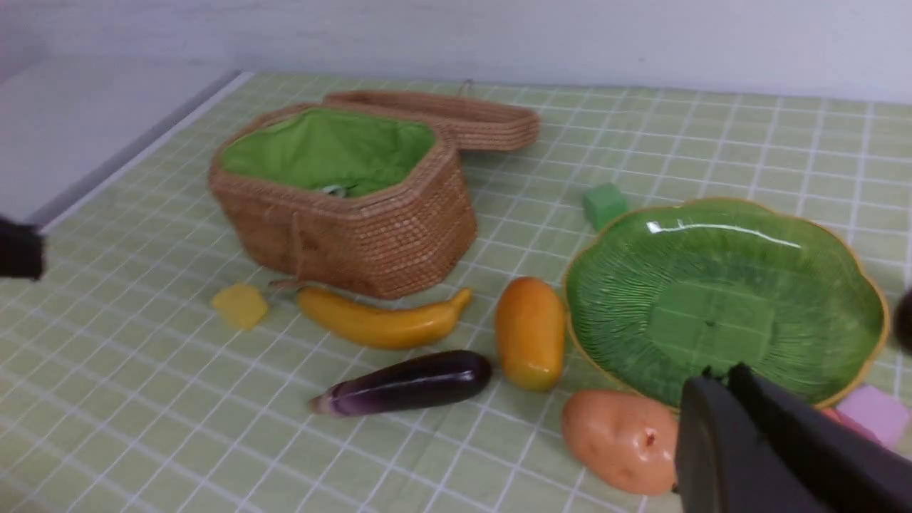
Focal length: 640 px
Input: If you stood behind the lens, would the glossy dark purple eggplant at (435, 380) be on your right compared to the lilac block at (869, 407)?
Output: no
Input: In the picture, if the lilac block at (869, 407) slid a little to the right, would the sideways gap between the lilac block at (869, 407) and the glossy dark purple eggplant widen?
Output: yes
